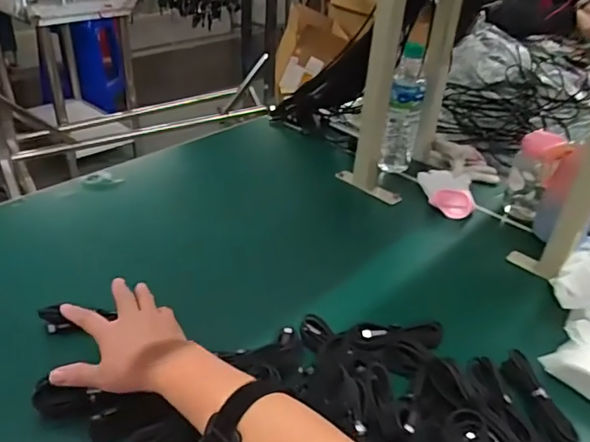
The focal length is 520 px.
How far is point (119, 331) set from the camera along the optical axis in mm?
487

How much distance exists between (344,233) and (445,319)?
10.54 inches

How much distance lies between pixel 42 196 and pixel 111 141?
1552mm

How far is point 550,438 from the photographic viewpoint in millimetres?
492

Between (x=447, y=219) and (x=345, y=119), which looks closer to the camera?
(x=447, y=219)

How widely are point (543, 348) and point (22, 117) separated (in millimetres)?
1961

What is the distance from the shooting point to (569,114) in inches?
47.73

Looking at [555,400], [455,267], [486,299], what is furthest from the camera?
[455,267]

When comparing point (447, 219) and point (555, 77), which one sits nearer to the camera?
point (447, 219)

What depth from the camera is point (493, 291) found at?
67.0 centimetres

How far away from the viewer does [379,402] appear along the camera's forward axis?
0.489m

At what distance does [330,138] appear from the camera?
42.24 inches

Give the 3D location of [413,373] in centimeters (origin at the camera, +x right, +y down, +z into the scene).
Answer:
(12.4, 15.9, 54.1)

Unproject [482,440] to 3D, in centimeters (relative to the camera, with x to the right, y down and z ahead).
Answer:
(16.9, 19.8, 46.9)

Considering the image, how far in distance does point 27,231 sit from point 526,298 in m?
0.725

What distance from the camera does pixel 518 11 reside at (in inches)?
68.69

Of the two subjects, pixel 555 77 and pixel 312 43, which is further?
pixel 312 43

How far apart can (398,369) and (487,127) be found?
28.78 inches

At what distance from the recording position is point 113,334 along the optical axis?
1.586 feet

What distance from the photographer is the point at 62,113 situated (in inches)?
85.00

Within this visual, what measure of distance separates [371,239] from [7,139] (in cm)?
164.7

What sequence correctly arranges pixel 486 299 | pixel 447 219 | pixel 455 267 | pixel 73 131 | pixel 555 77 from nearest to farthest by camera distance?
pixel 486 299
pixel 455 267
pixel 447 219
pixel 555 77
pixel 73 131

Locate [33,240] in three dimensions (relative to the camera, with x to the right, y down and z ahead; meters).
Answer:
(-0.408, 0.031, 0.818)
